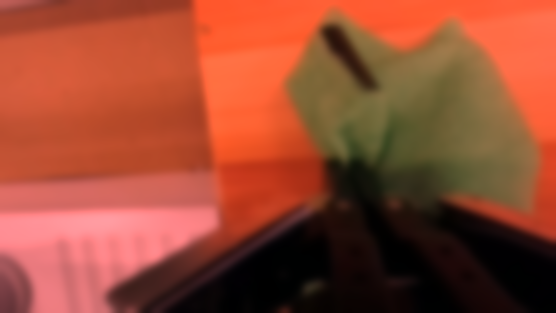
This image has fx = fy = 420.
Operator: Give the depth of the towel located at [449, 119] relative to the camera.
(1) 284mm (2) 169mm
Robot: (2)
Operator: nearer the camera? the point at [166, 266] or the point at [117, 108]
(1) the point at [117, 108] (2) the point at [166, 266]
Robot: (2)
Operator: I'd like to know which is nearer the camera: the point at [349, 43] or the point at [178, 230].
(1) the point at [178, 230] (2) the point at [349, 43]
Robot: (2)
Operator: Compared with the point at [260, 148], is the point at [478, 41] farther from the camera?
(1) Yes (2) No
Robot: (2)
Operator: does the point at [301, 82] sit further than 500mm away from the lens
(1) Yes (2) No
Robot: (2)
